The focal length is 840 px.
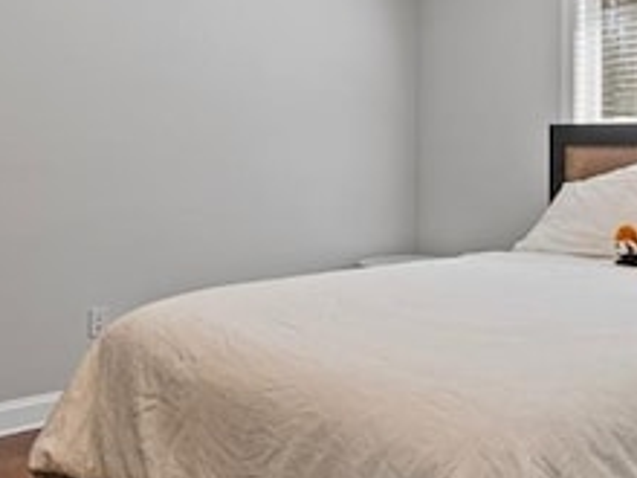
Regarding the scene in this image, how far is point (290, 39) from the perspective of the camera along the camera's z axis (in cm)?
450

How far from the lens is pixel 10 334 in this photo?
3.82 m

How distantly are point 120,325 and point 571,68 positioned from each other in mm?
2719

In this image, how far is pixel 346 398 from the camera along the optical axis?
158 cm

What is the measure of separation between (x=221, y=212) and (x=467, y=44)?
1669 mm

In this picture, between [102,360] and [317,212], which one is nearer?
[102,360]

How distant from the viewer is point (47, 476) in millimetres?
2411

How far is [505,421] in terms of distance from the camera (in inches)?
54.2

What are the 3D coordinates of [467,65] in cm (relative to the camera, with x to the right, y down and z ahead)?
(86, -100, 465)

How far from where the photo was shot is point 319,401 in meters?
1.61

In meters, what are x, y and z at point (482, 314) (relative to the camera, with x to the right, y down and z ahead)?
(0.43, 0.19, 2.16)

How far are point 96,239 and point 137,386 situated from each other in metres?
1.98

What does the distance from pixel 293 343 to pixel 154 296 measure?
2.39 meters

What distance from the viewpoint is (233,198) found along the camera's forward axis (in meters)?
4.38

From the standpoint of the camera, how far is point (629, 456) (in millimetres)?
1420

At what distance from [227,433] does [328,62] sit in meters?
3.19

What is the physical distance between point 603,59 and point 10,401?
10.3ft

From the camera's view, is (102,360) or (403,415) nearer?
(403,415)

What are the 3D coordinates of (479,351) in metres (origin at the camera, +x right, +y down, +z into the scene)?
(0.35, 0.24, 1.77)

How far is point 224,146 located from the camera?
14.2 feet

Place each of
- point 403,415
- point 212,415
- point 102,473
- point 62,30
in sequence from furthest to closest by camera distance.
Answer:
1. point 62,30
2. point 102,473
3. point 212,415
4. point 403,415

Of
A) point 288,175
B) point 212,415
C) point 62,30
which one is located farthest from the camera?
point 288,175

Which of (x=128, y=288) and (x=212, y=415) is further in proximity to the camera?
(x=128, y=288)
